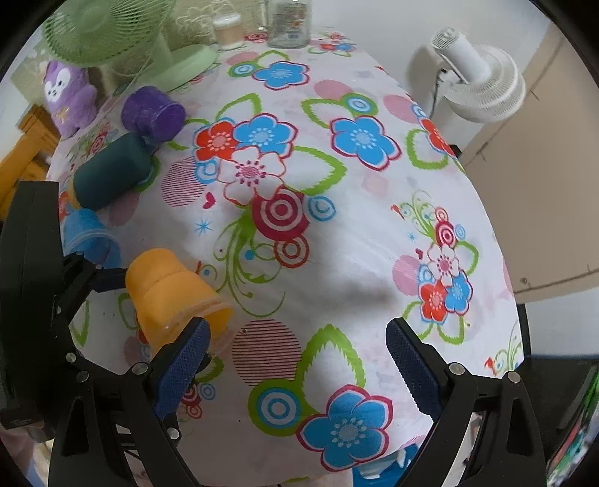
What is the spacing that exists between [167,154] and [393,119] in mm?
288

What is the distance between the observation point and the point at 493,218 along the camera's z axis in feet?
2.972

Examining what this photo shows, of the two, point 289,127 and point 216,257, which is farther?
point 289,127

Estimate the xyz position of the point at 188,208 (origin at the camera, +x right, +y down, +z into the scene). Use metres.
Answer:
(-0.110, -0.049, 0.211)

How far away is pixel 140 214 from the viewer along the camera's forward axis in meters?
0.211

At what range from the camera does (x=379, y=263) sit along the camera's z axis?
0.195 metres

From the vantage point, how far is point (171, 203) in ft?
0.697

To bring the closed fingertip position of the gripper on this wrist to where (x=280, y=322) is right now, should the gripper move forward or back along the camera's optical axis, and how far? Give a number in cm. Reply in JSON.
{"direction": "forward", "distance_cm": 5.5}

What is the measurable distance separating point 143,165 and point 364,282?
0.261 meters

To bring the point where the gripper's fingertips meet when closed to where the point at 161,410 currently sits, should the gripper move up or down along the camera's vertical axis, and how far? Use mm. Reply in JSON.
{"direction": "down", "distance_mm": 18}

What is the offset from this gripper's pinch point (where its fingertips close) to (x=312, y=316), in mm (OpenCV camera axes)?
(11, 13, 55)

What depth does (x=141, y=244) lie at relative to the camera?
20.2 cm

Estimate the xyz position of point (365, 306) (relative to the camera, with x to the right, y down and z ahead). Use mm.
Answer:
(57, 42, 186)

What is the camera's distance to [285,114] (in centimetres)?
24.0

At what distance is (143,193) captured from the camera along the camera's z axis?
21.7 cm

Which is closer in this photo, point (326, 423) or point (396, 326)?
point (396, 326)

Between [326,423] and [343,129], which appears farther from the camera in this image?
[343,129]

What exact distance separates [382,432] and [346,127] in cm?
32.2

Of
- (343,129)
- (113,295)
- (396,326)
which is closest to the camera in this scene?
(396,326)

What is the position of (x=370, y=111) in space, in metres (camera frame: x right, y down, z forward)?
(0.093, -0.185, 0.243)

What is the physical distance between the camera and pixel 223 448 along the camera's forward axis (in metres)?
0.152

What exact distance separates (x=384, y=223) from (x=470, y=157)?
126.8cm

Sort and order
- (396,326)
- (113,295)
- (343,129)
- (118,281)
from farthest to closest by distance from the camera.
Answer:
(343,129)
(113,295)
(118,281)
(396,326)

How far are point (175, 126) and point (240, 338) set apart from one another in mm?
256

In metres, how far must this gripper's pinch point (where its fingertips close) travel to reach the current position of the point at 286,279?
0.066

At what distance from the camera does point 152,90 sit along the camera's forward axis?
0.190m

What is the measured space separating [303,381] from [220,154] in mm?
240
